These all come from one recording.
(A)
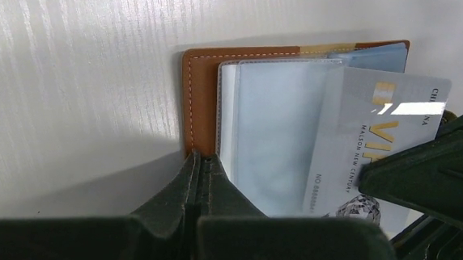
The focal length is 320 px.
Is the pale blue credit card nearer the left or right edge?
right
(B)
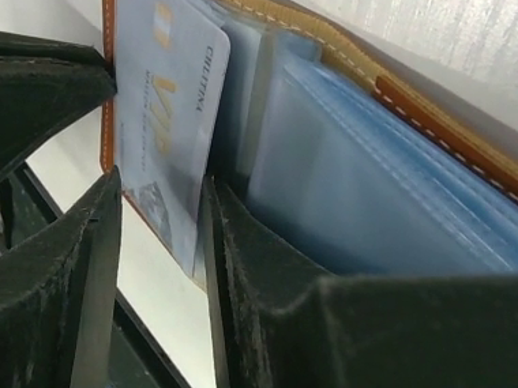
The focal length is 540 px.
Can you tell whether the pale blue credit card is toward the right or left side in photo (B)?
left
